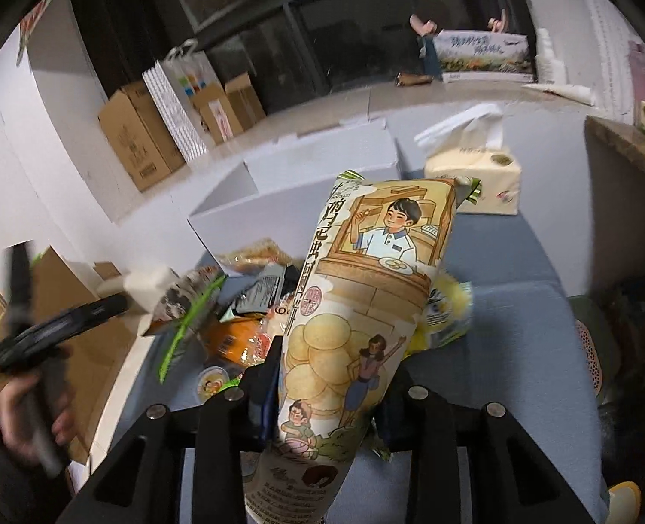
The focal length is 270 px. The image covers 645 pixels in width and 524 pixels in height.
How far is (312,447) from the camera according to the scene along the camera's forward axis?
66mm

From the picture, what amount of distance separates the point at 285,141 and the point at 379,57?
62.7 centimetres

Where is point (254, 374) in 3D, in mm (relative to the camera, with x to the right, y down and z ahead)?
(-25, 40, 86)

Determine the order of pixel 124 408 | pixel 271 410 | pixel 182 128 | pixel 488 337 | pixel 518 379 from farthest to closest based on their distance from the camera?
pixel 182 128
pixel 124 408
pixel 488 337
pixel 518 379
pixel 271 410

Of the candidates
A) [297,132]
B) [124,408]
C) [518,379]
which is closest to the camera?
[518,379]

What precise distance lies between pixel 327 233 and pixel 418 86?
0.71 m

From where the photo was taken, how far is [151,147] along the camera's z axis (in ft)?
2.30

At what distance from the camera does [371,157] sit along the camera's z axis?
17.06 inches

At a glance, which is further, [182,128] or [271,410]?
[182,128]

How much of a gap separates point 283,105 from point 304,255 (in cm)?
85.8

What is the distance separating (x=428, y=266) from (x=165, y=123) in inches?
38.95

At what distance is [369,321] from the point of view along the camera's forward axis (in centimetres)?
7.3

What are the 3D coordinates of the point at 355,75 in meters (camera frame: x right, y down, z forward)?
(0.122, -0.693, 0.797)

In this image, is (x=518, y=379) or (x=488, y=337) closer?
(x=518, y=379)

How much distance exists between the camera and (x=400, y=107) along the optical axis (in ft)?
1.30

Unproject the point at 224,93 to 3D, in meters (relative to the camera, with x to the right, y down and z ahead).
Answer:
(-0.313, -0.548, 0.684)

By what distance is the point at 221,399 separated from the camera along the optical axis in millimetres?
70

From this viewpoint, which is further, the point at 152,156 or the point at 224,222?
the point at 152,156

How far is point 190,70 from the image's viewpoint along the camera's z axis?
27.22 inches

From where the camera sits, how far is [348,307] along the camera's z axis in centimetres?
7.5

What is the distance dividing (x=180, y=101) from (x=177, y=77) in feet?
0.37

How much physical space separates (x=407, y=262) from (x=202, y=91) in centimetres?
92.0

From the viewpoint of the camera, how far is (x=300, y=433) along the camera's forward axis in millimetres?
67
